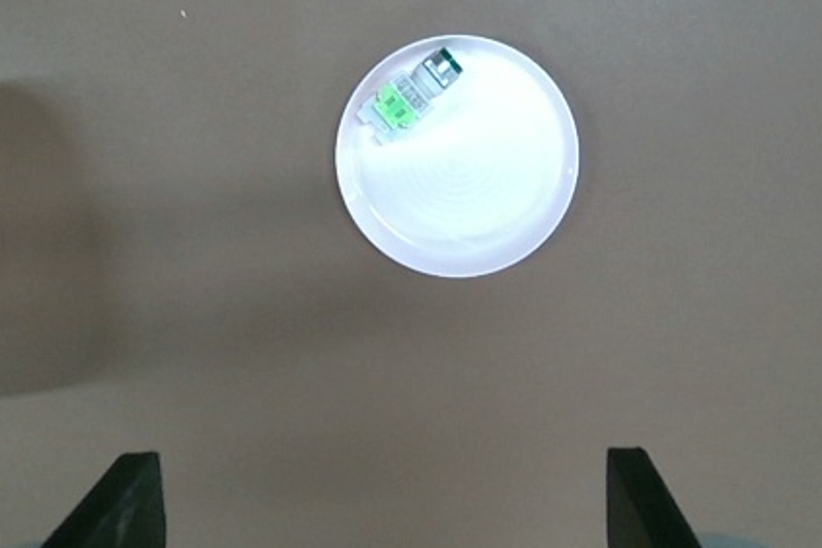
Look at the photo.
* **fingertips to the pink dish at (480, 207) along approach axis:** 42.6 cm.
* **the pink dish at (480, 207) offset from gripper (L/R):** Right: 5.0 cm.
